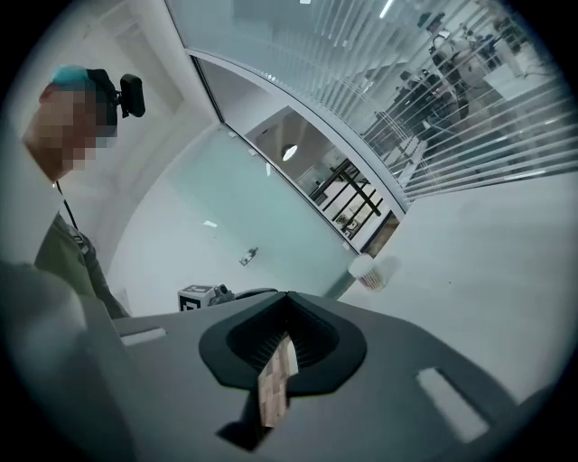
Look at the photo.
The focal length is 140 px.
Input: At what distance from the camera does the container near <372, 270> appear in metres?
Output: 0.25 m.
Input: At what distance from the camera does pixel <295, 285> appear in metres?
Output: 1.34 m.
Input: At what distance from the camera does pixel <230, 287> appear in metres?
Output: 1.26 m.
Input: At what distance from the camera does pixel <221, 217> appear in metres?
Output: 1.26 m.
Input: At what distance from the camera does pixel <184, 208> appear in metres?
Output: 1.21 m.
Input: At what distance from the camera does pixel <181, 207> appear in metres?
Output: 1.21 m.
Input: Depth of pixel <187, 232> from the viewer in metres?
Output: 1.22 m.
